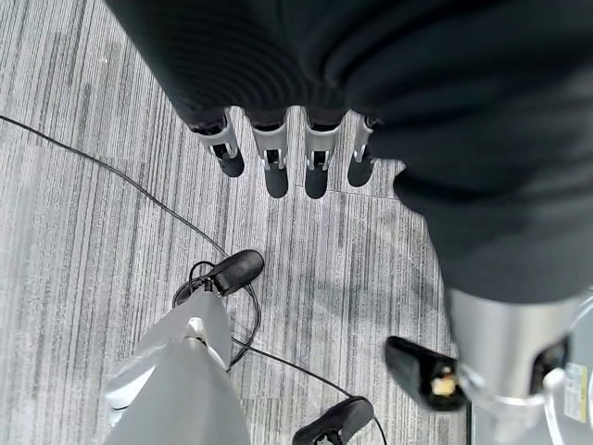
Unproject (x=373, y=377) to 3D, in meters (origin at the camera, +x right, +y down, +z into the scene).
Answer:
(0.151, 0.304, 0.636)

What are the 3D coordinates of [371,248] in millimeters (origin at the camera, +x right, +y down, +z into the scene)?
(151, 24, 658)

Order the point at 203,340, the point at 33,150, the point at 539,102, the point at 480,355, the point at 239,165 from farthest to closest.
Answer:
1. the point at 33,150
2. the point at 203,340
3. the point at 239,165
4. the point at 480,355
5. the point at 539,102

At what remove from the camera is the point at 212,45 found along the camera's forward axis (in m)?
0.064

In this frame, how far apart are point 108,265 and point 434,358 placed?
0.550 m

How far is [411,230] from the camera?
68.9cm

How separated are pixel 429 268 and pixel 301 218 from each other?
1.085 ft

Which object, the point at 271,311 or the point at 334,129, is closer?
the point at 334,129

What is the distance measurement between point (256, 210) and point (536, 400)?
545 mm

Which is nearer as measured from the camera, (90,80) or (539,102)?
(539,102)

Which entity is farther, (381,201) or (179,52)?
(381,201)

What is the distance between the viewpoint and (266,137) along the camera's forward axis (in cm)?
13.9

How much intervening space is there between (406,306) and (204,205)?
1.617 ft

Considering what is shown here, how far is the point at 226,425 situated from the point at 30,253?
1.722 ft

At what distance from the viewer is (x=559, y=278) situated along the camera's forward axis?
0.068 metres

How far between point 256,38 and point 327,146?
84 mm

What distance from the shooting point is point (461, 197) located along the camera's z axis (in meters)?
0.063

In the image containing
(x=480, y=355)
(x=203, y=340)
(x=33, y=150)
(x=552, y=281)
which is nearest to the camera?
(x=552, y=281)

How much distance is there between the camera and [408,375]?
0.694 ft

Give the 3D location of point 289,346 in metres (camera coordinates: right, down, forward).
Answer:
(-0.030, 0.221, 0.594)

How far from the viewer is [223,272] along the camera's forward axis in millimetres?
549

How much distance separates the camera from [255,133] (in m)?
0.135

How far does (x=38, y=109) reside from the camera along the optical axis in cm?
50.9
